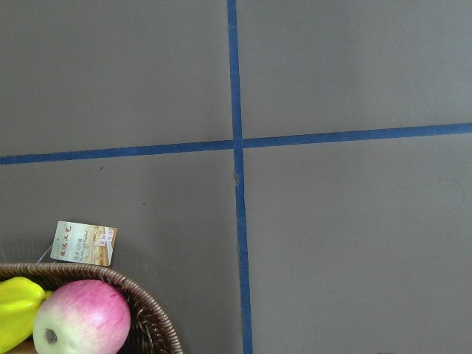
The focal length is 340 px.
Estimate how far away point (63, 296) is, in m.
0.314
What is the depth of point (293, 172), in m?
0.365
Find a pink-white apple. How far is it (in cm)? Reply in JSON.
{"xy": [84, 318], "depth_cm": 30.2}
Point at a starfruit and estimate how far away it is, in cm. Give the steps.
Position in the image: (22, 296)
Edge pixels: (25, 277), (25, 338)
Size in pixels = 338 - 277 = 61 px
Actual size ≈ 5.8 cm
Distance = focal length × actual size / size in pixels = 340 × 5.8 / 61 = 32.3 cm
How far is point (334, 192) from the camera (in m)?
0.359
